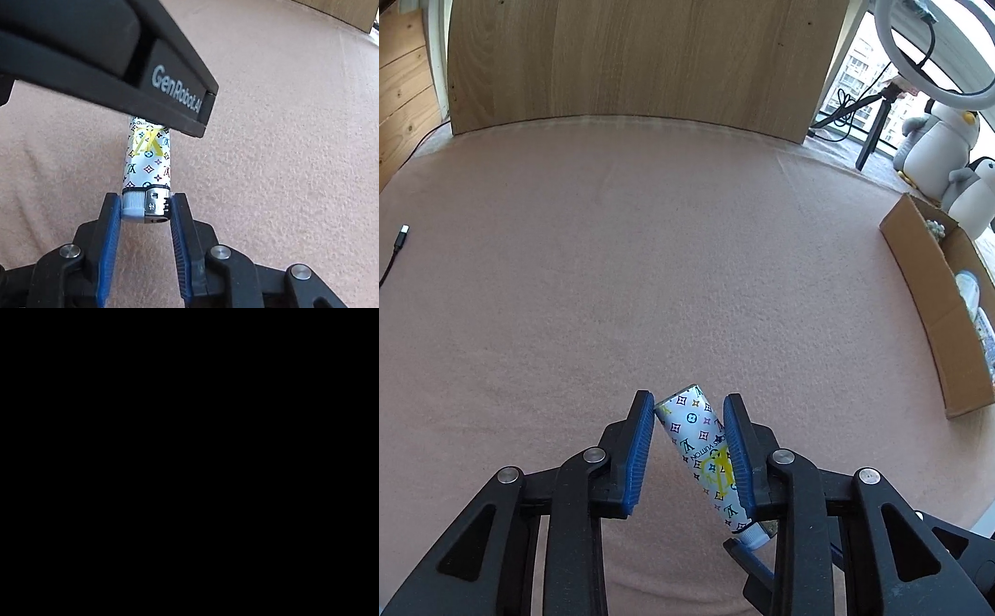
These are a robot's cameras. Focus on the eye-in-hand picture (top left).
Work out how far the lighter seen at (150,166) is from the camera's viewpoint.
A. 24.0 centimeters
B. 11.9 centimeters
B
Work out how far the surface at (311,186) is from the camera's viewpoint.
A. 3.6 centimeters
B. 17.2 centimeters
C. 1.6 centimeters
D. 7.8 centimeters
B
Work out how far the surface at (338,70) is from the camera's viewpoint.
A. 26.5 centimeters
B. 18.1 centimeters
A
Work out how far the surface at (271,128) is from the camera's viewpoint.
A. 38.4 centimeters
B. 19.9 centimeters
B
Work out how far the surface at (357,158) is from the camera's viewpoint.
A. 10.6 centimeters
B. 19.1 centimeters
B
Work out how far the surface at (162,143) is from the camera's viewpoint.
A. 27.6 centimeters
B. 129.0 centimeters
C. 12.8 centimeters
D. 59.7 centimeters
C
